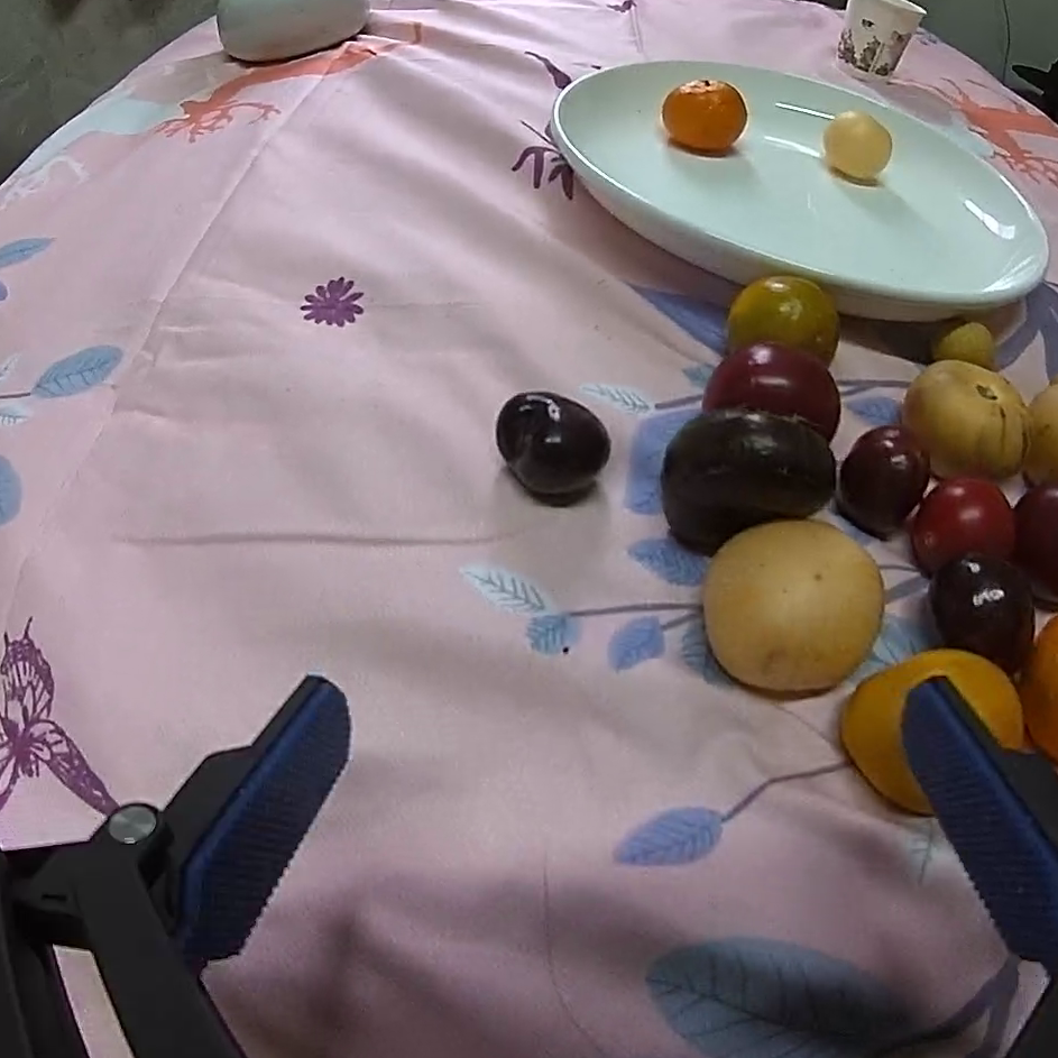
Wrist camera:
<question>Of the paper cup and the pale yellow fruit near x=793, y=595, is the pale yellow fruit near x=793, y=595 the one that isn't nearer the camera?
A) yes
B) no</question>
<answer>B</answer>
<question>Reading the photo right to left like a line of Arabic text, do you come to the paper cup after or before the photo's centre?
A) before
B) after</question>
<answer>A</answer>
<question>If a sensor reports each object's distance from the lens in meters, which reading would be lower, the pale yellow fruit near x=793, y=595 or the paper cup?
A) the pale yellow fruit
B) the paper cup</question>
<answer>A</answer>
